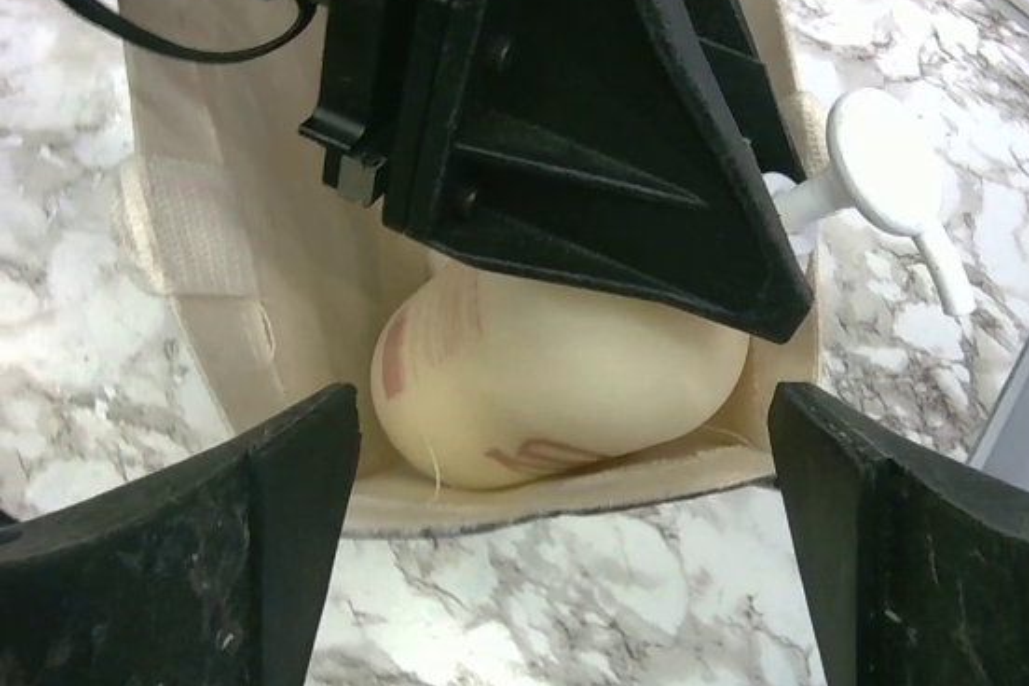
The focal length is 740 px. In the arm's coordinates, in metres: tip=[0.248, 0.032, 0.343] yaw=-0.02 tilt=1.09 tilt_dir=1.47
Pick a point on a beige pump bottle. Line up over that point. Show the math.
Beige pump bottle: at (511, 383)
Going straight down, the gripper lands at: (547, 406)
Gap right in the picture ≈ -0.009 m
Gap up in the picture ≈ 0.007 m
Picture right, in the arm's axes = (cos(yaw), sin(yaw)) = (cos(-0.02), sin(-0.02)) = (1.000, -0.020)
Picture up, in the arm's axes = (-sin(yaw), cos(yaw)) = (0.020, 1.000)
Move = gap right · picture right + gap up · picture up = -0.009 · (1.000, -0.020) + 0.007 · (0.020, 1.000) = (-0.009, 0.007) m
New position = tip + move = (0.248, 0.032) + (-0.009, 0.007) = (0.239, 0.039) m
Distance to move = √((-0.009)² + 0.007²) = 0.011 m
Lined up before moving (within 0.02 m)? 0.011 < 0.02, so yes
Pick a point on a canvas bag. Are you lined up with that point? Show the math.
Canvas bag: at (284, 276)
Going straight down, the gripper lands at: (547, 406)
Gap right in the picture ≈ -0.078 m
Gap up in the picture ≈ 0.042 m
Picture right, in the arm's axes = (cos(yaw), sin(yaw)) = (cos(-0.02), sin(-0.02)) = (1.000, -0.020)
Picture up, in the arm's axes = (-sin(yaw), cos(yaw)) = (0.020, 1.000)
Move = gap right · picture right + gap up · picture up = -0.078 · (1.000, -0.020) + 0.042 · (0.020, 1.000) = (-0.077, 0.044) m
New position = tip + move = (0.248, 0.032) + (-0.077, 0.044) = (0.171, 0.076) m
Distance to move = √((-0.077)² + 0.044²) = 0.089 m
Lined up (within 0.02 m)? 0.089 ≥ 0.02, so no
